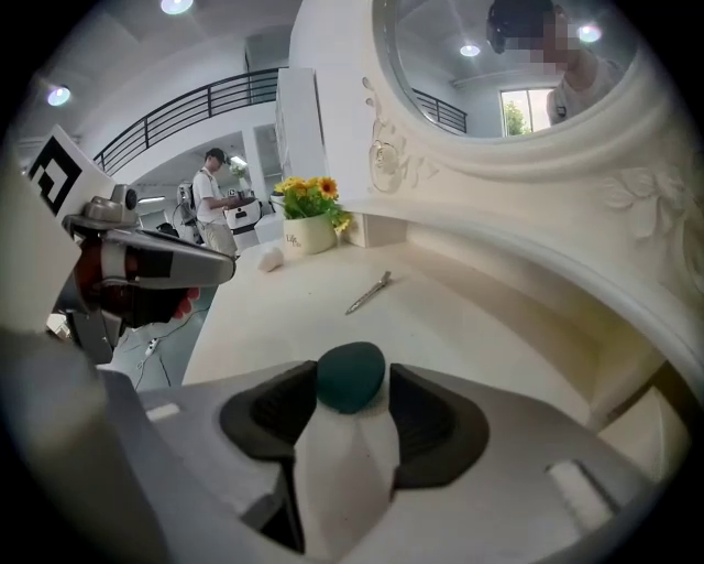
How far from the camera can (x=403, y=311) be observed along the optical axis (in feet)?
0.559

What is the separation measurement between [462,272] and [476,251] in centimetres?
4.2

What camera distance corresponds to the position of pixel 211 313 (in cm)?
19.8

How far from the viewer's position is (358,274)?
0.249 meters

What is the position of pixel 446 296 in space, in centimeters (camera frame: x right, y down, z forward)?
(10.8, 1.7, 18.1)

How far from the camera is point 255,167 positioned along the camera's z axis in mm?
2280

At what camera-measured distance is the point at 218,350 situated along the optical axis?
5.52 inches

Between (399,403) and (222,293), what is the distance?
0.307 metres

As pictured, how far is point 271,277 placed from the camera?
0.275 m

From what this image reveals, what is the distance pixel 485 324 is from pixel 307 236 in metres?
0.326

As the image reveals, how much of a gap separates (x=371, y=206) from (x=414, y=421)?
10.51 inches

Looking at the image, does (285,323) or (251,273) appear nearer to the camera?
(285,323)

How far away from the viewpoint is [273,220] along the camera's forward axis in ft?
3.750

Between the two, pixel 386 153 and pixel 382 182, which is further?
pixel 382 182

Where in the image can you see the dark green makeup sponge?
(350, 377)

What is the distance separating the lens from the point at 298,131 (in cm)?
87.3

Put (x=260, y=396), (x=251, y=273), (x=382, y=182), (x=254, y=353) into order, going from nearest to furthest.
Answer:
(x=260, y=396) < (x=254, y=353) < (x=251, y=273) < (x=382, y=182)

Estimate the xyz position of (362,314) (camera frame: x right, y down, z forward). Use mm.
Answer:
(9, 34, 173)
